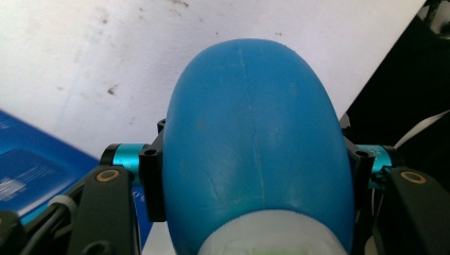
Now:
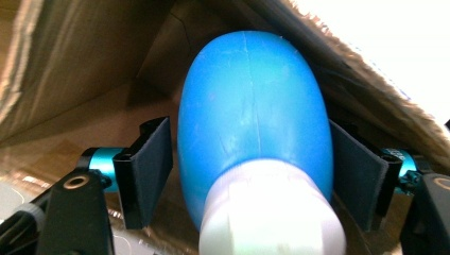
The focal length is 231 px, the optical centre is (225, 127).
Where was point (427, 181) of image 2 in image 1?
on the gripper
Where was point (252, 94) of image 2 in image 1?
moved
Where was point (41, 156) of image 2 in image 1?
out of view
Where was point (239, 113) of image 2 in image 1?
moved
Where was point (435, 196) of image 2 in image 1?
on the gripper
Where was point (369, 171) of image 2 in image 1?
on the gripper
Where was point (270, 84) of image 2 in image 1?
moved
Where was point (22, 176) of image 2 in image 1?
out of view
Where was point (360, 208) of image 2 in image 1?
on the gripper
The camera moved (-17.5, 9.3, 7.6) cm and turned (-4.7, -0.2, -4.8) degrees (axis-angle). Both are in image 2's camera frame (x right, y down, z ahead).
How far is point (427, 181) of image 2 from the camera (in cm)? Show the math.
Match in image 1: it moves with the camera, so can't triangulate
Depth by eye: about 6.3 cm
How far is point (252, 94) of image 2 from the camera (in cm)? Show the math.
Match in image 1: it moved, so can't triangulate
Depth by eye: about 6.9 cm
